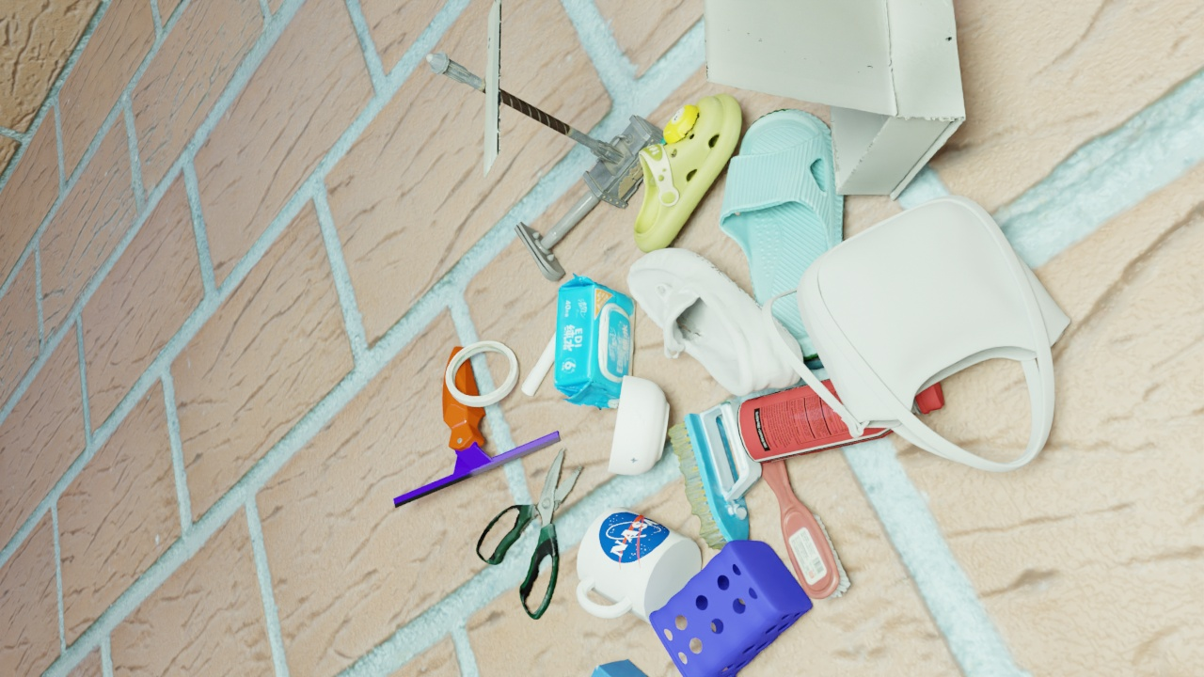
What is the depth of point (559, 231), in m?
1.04
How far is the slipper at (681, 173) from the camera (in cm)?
93.0
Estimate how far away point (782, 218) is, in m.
0.80
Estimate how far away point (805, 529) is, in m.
0.79
